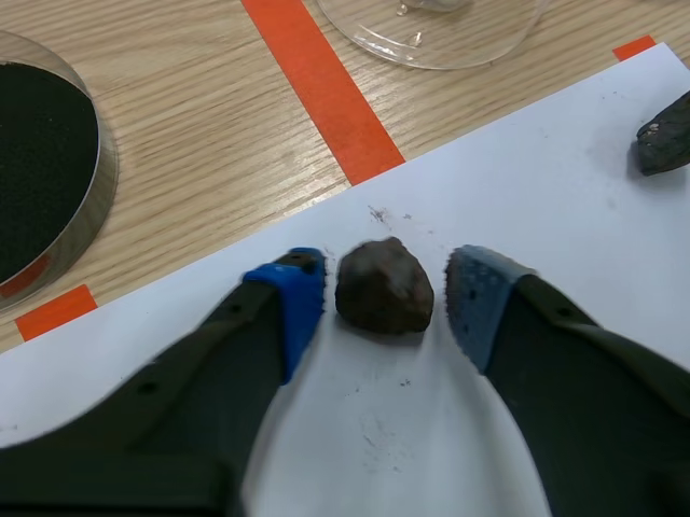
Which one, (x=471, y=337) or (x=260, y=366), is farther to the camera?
(x=471, y=337)

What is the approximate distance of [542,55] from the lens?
0.154m

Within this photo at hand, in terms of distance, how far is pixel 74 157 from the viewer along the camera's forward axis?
12.3 cm

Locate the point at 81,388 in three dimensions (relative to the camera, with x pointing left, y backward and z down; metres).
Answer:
(0.069, -0.108, 0.031)

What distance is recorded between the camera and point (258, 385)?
0.100m

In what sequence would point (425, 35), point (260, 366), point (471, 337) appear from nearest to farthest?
point (260, 366), point (471, 337), point (425, 35)

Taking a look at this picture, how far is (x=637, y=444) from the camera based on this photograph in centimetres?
6.8

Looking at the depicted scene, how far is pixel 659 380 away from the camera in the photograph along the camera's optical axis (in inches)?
2.66

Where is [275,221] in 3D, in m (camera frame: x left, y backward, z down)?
(0.022, -0.126, -0.013)

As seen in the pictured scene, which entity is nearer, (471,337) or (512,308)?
(512,308)

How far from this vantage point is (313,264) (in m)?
0.116

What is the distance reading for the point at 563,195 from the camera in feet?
0.448

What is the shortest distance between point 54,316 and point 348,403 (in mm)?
82

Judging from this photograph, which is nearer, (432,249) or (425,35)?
(432,249)

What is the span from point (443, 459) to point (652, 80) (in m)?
0.154

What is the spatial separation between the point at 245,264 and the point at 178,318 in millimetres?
23

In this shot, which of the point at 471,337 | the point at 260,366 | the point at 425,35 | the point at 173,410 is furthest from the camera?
the point at 425,35

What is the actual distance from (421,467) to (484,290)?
0.161 feet

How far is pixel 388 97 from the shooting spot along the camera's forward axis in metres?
0.143

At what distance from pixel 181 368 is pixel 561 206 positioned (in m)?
0.121

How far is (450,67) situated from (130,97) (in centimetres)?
10.8

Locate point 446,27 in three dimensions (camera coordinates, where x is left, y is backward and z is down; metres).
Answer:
(-0.036, -0.154, -0.088)

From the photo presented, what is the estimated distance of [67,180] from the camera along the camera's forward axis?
0.396 feet
